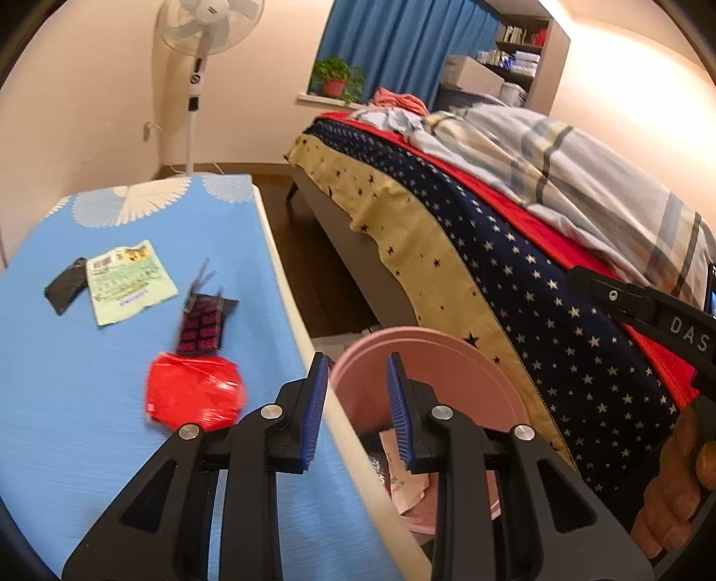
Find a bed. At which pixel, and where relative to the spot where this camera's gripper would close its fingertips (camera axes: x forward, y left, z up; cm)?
(515, 277), offset (15.0, -18.0, 5.1)

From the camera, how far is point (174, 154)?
3.563 feet

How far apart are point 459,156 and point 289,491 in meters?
0.581

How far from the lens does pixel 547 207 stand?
357mm

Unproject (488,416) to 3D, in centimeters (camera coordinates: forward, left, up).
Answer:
(31.5, -17.5, -16.7)

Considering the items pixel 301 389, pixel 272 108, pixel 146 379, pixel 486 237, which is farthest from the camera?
pixel 272 108

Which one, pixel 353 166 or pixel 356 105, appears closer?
pixel 353 166

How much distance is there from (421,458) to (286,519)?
0.132 metres

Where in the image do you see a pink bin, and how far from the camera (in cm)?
(452,358), 34.9 cm

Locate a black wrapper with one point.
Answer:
(67,286)

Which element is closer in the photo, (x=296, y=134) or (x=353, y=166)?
(x=353, y=166)

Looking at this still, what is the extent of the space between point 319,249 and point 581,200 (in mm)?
847

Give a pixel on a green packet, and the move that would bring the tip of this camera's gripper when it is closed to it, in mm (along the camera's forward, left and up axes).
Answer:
(128, 282), offset (91, 249, 46)

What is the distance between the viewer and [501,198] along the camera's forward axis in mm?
362

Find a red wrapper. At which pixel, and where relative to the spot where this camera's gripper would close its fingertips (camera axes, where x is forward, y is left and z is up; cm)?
(195, 396), offset (2.0, 10.8, -3.4)

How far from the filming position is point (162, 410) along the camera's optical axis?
0.135 meters

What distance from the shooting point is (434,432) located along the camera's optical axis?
0.229ft

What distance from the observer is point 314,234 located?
106.1 centimetres

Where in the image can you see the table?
(67, 402)

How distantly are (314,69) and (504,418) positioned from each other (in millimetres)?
1829

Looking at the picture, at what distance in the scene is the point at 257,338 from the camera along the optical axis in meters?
0.224

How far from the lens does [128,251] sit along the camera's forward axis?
0.828 ft

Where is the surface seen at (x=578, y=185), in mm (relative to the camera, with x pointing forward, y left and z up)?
(305, -345, 167)
